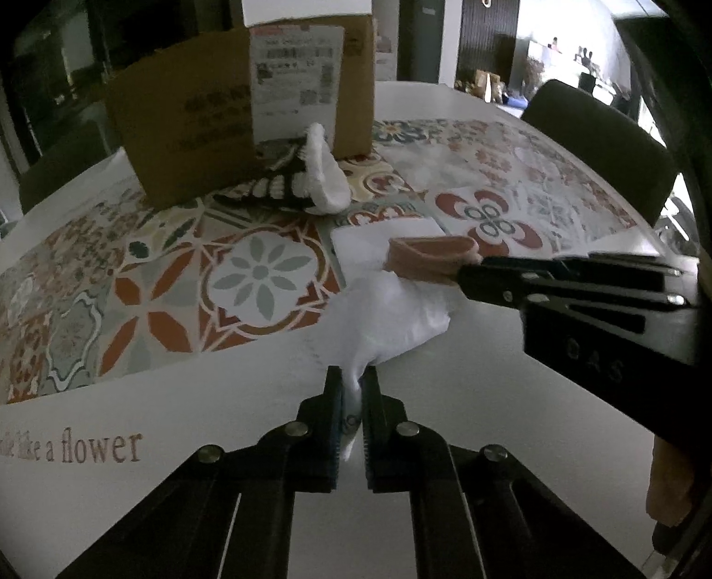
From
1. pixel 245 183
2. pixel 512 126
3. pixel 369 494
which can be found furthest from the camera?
pixel 512 126

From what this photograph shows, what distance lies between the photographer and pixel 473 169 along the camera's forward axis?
10.63 inches

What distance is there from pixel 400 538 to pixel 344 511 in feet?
0.095

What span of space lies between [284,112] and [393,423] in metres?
0.244

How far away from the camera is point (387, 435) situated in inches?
3.03

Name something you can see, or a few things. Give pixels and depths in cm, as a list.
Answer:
- thin white cloth [391,317]: 13.6 cm
- pink sock [428,256]: 14.5 cm

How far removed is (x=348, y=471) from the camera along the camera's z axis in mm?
108

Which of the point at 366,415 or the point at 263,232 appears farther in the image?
the point at 263,232

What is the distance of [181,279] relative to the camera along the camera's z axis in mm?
176

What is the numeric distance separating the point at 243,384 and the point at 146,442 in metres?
0.070

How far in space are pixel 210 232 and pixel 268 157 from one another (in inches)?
3.62

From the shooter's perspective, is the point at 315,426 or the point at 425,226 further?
the point at 425,226

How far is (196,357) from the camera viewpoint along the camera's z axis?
5.51 inches

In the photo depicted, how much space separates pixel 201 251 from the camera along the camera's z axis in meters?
0.192

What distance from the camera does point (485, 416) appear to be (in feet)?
0.399

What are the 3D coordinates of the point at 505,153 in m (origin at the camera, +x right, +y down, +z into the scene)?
(0.199, -0.183, 0.310)

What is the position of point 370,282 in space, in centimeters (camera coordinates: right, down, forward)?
(0.7, -0.3, 14.1)

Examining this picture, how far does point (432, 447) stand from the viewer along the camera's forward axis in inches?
2.63
